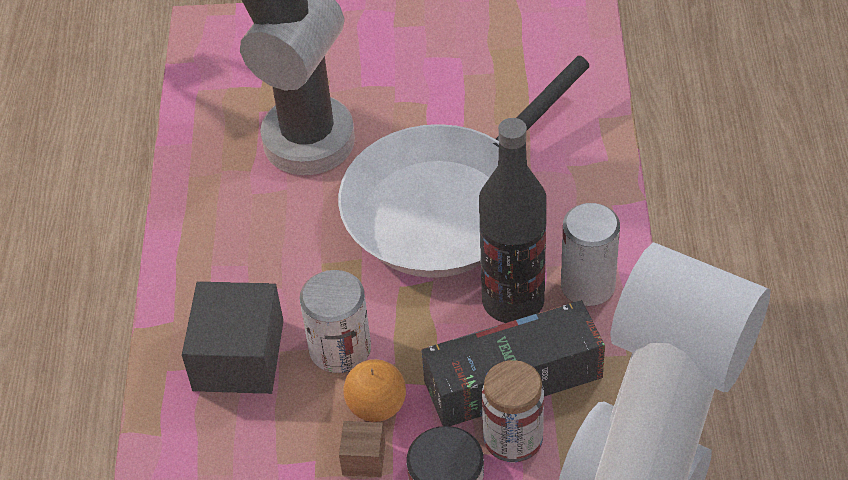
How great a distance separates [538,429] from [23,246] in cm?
150.4

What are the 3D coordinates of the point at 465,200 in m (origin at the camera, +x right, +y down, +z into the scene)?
(0.053, -0.050, 1.962)

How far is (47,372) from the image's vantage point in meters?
2.707

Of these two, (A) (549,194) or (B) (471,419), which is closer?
(B) (471,419)

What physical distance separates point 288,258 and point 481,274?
259mm

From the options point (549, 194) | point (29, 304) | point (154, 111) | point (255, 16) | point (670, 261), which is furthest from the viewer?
point (154, 111)

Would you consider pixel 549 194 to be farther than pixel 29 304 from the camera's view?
No

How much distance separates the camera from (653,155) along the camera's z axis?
2960 mm

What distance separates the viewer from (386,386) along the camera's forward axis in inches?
67.74

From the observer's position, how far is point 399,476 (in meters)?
1.717

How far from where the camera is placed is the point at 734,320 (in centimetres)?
138.0

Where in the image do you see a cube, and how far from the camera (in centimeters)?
[362, 449], 168.9 centimeters

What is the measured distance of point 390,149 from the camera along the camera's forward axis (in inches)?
78.27

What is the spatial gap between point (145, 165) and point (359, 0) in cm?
93.3

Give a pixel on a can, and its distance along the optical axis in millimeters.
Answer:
[335, 320], 1724 millimeters

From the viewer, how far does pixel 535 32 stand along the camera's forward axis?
2.156 metres

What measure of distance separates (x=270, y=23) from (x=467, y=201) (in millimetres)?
340

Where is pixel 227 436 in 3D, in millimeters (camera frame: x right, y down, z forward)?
(-225, 225, 1760)

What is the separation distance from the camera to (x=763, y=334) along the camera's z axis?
8.809 feet
